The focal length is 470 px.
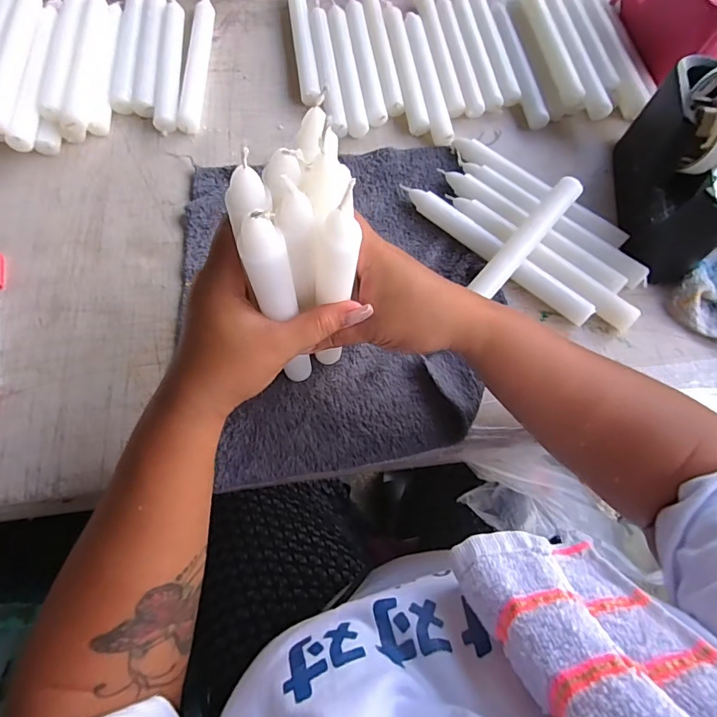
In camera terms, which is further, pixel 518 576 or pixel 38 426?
pixel 38 426

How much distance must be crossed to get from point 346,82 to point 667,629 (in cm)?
52.8

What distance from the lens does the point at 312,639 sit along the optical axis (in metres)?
0.267

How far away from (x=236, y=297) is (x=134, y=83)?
378 mm

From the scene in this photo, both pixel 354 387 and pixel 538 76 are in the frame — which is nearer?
pixel 354 387

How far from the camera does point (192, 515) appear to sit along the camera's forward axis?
0.282m

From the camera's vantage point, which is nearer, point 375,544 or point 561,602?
point 561,602

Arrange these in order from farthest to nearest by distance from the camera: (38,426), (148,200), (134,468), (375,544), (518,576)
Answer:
(375,544)
(148,200)
(38,426)
(134,468)
(518,576)

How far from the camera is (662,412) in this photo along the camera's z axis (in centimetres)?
28.8

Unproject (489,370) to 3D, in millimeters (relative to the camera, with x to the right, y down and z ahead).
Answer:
(84, 7, 300)

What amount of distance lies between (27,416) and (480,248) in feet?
1.317

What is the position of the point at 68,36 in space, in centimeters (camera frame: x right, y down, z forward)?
(-30.8, -34.3, 47.8)

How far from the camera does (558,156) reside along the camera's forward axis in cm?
49.5

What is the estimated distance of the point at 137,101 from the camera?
475 millimetres

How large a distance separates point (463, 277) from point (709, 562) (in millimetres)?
263

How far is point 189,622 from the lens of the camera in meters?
0.292

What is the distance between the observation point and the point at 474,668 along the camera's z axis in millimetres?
238

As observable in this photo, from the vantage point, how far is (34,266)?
1.364 feet

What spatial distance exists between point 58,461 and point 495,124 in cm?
53.1

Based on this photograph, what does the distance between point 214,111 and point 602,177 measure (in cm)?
42.3

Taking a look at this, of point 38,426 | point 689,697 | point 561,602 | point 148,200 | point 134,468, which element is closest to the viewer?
point 689,697

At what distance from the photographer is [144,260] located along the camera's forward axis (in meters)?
0.424

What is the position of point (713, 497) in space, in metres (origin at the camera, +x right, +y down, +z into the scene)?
(0.201, 0.077, 0.269)
